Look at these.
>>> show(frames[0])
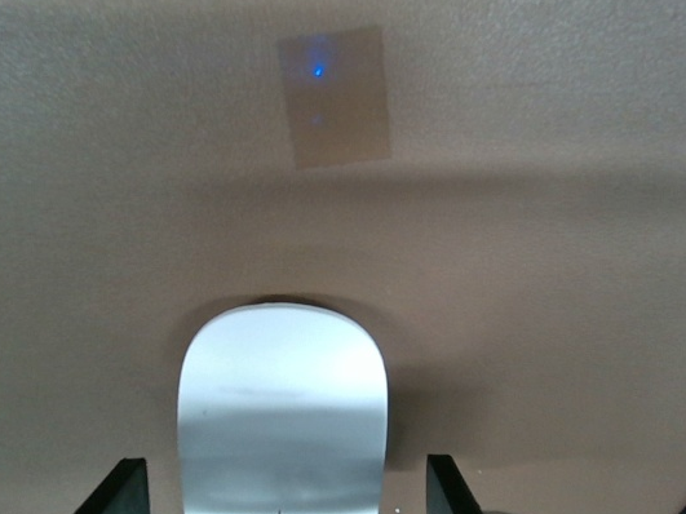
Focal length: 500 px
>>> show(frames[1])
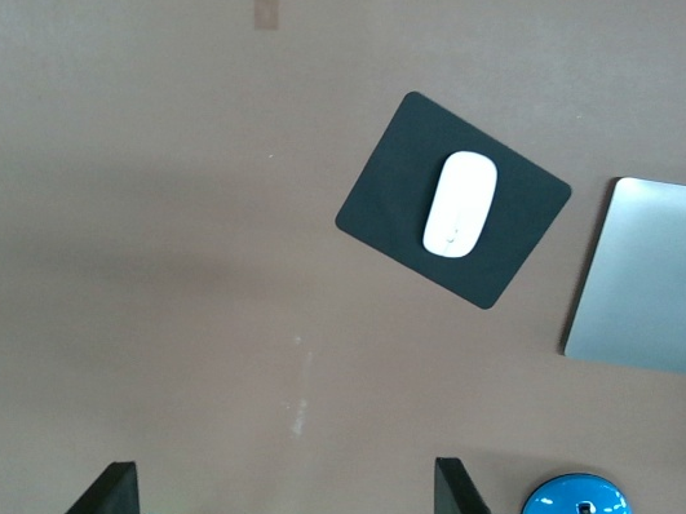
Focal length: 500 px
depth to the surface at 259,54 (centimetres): 51.5
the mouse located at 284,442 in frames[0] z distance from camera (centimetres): 14.4
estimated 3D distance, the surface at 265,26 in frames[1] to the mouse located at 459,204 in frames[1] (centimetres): 26.9
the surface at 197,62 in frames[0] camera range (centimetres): 12.0
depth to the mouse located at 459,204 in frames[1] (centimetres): 53.8
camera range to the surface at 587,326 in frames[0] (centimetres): 14.9
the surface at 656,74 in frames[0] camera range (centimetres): 12.4
